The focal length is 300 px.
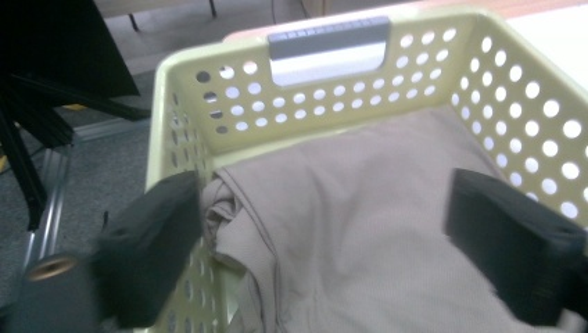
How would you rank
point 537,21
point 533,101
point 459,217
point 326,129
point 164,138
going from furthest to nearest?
point 537,21 → point 326,129 → point 533,101 → point 164,138 → point 459,217

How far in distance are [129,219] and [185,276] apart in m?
0.071

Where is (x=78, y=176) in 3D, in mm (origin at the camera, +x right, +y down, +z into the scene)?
(-724, 38, 1004)

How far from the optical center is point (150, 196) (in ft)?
0.254

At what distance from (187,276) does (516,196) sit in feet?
0.408

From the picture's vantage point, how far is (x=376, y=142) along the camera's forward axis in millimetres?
200

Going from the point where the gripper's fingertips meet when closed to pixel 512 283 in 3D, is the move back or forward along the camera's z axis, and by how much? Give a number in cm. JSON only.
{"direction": "back", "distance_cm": 4.0}

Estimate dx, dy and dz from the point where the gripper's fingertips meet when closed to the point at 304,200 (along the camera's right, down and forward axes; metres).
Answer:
(-0.004, 0.013, 0.056)

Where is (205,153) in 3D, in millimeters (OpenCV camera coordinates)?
(-62, -9, 212)

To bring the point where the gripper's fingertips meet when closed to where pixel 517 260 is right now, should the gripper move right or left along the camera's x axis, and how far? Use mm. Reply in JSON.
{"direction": "right", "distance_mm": 42}

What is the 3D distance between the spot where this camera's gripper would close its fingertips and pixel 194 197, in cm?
4.7

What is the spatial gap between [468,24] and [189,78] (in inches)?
7.10

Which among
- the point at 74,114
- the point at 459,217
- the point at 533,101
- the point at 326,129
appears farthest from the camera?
the point at 74,114

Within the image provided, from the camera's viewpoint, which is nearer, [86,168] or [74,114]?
[86,168]

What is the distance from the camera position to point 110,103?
102.5cm

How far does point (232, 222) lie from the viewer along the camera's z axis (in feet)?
0.498

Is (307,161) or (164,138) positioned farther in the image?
(307,161)

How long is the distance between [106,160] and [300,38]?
3.545 ft

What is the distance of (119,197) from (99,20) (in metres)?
0.528

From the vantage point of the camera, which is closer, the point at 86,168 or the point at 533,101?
the point at 533,101

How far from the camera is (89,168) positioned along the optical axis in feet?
3.352

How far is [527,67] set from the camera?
16.6cm

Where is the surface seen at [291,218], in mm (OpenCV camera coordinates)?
(-1, 28, 162)

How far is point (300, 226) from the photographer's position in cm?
16.3

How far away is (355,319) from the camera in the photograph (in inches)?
5.92

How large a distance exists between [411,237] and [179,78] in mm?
164

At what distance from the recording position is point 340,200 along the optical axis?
17.6 centimetres
